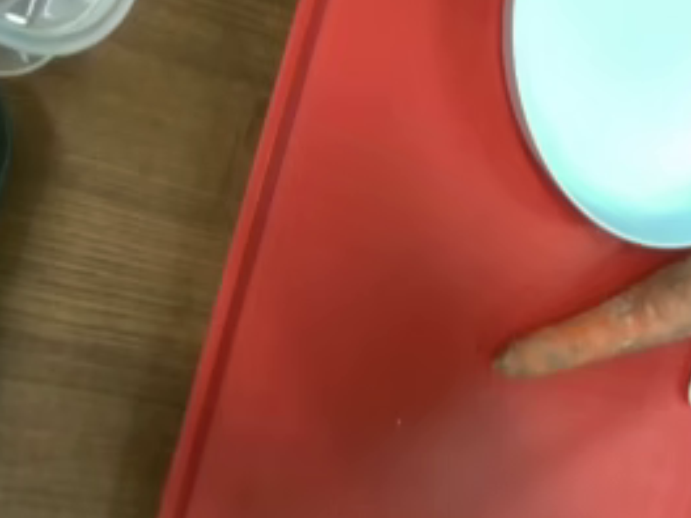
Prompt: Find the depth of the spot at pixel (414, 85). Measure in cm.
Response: 32.5 cm

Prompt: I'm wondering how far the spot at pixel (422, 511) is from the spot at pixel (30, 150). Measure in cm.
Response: 21.4 cm

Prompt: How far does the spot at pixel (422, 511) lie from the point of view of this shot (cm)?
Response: 35.9 cm

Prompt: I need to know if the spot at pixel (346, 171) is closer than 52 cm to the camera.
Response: yes

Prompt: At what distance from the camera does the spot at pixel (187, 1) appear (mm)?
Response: 285 mm

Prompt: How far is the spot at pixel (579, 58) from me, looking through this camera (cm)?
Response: 35.3 cm

